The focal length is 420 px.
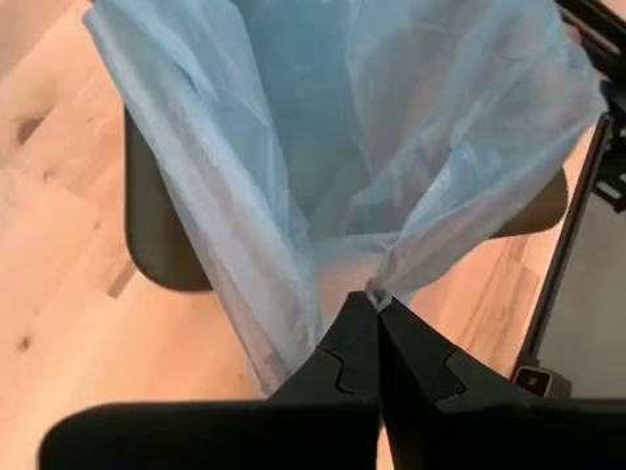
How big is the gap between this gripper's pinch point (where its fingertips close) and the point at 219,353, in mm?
282

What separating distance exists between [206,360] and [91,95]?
0.824ft

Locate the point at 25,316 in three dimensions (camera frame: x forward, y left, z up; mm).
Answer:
(336, 221, -63)

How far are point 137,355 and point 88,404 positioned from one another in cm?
4.8

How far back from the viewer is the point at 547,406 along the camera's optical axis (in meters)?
0.03

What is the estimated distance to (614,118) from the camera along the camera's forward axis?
1.721ft

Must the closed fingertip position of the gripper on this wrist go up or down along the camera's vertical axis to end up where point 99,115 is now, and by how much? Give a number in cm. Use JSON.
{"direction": "up", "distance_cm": 12.4}

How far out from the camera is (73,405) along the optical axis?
1.085ft

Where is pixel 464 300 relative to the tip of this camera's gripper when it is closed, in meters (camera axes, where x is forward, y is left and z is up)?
(0.313, -0.139, -0.047)

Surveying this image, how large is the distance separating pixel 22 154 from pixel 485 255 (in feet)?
1.44

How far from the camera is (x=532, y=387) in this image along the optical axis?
0.38 meters

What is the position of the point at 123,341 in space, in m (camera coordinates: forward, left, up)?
(0.347, 0.152, -0.086)

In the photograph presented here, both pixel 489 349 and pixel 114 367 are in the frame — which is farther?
pixel 489 349

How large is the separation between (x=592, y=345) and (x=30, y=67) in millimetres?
1519

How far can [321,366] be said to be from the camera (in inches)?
2.57

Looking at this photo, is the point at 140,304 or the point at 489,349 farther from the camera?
the point at 489,349

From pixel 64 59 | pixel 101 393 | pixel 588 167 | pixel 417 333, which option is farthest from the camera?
pixel 588 167

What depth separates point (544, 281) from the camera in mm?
448

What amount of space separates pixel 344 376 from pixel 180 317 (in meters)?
0.32

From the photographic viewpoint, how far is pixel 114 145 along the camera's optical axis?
37.6cm

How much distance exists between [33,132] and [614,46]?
26.24 inches

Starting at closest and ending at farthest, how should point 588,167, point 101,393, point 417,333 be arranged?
point 417,333 → point 101,393 → point 588,167

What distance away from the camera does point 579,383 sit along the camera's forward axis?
1232 millimetres

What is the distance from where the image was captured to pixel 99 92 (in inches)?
15.05

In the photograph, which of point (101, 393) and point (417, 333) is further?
point (101, 393)

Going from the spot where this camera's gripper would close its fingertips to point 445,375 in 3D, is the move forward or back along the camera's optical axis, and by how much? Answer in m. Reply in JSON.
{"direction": "back", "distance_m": 0.046}

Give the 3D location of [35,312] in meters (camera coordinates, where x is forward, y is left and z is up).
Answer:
(0.338, 0.215, -0.060)
